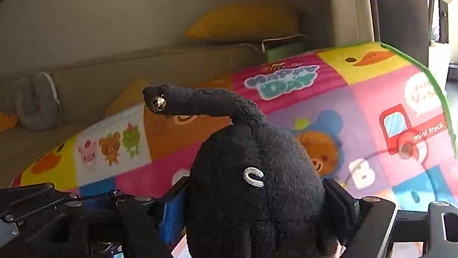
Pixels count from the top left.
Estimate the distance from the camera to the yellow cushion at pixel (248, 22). Roughly 105.8 cm.
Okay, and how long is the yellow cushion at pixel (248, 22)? Looks like 36.6 cm.
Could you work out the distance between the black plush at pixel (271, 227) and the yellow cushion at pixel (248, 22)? Looks like 101.7 cm.
